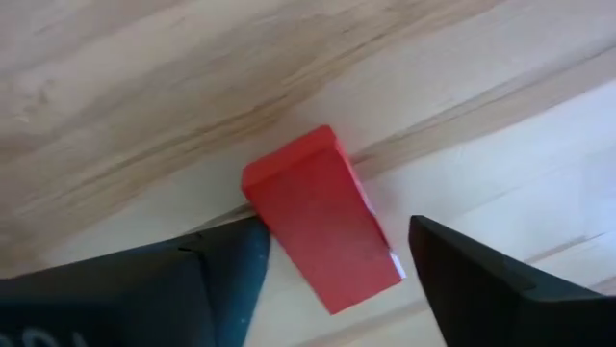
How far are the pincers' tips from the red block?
1.5 centimeters
